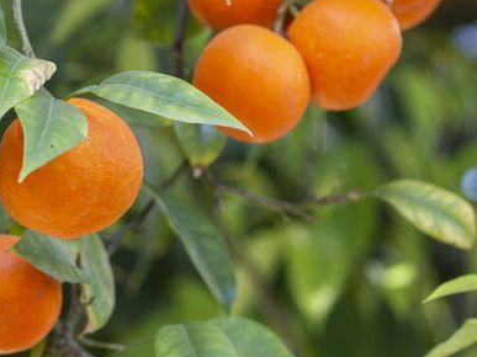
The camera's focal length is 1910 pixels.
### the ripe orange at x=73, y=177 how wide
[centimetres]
7 centimeters

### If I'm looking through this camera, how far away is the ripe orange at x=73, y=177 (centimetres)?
87 centimeters

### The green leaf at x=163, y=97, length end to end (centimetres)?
8 centimeters

